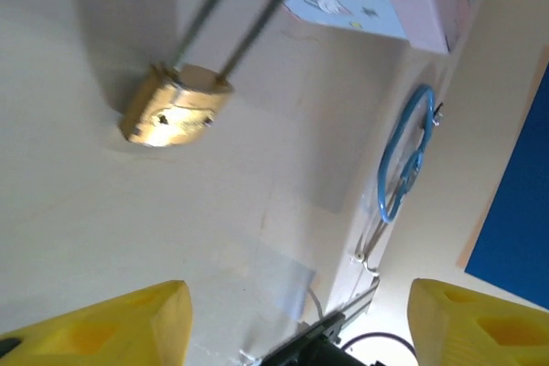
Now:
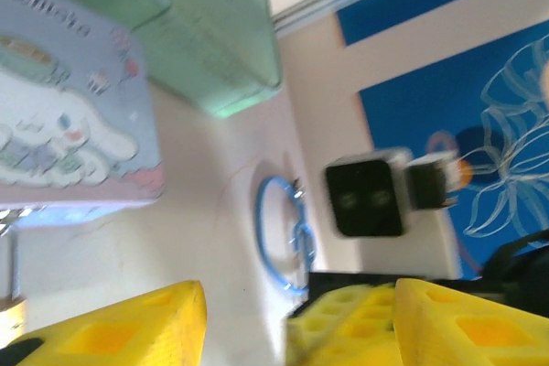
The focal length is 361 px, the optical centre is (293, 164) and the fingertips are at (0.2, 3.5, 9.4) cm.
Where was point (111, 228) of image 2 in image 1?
[312, 47]
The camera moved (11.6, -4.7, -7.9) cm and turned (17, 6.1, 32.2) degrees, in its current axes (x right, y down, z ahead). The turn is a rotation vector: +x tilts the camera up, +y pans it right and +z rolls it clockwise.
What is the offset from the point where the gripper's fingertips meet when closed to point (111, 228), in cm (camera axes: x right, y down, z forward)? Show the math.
Match in image 1: (312, 47)
Lens distortion: small
Without the rotation = (312, 47) rotated by (-17, -6.1, -32.2) degrees = (241, 170)
Shift in x = 241 - 111 = 130 px
Pixels from centre = 241 - 293 = -52 px
Depth = (focal length * move right - pixels from centre * move ahead) / shift = (361 * 11.6 - (-52) * (-7.9)) / 130 = (4187.6 - 410.8) / 130 = 3776.8 / 130 = 29.1 cm
Right of the camera = (x - centre x) * depth / focal length = (111 - 293) * 29.1 / 361 = -14.7 cm
Down from the camera = (y - centre y) * depth / focal length = (228 - 164) * 29.1 / 361 = 5.2 cm
Offset = (right, down, depth) - fingertips = (-14.7, 5.2, 29.1) - (0.2, 3.5, 9.4) = (-14.9, 1.7, 19.7) cm
Would closing now pinch that exact spot? no
